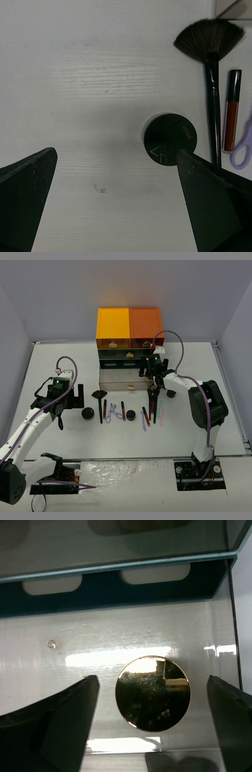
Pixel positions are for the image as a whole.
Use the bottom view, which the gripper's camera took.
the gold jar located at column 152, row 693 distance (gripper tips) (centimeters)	1.1
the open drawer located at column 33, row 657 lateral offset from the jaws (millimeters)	123 left
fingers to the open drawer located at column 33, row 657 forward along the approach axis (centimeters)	5.8
